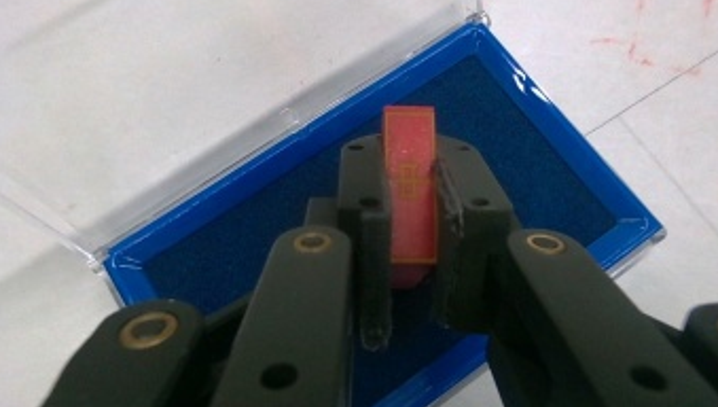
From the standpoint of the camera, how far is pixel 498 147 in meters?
0.133

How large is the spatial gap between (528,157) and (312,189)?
63 mm

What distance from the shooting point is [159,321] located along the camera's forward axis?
66 mm

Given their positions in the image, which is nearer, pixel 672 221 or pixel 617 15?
pixel 672 221

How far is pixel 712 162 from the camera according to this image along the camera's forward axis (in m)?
0.144

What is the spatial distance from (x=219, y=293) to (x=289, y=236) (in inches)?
2.09

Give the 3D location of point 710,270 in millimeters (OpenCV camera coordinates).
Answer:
(106, 20, 134)

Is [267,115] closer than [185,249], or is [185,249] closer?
[185,249]

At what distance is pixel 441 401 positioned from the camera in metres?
0.121

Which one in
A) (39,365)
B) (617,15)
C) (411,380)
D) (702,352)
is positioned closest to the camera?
(702,352)

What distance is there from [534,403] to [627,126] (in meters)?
0.115

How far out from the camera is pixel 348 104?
13.6 centimetres

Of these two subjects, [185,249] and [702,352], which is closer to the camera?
[702,352]

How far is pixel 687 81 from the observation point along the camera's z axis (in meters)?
0.152

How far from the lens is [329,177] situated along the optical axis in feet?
0.440

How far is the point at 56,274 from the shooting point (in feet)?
0.472

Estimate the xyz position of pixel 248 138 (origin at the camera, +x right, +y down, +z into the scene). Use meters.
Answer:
(-0.036, -0.021, 0.154)

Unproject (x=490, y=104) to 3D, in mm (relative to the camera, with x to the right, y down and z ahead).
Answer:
(39, -29, 137)

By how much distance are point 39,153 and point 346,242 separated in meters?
0.131

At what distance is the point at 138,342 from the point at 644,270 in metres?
0.137

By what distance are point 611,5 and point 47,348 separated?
0.710ft

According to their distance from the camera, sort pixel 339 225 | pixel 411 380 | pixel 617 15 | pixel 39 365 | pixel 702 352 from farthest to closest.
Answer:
pixel 617 15 → pixel 39 365 → pixel 411 380 → pixel 339 225 → pixel 702 352

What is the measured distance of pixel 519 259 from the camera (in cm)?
7.4
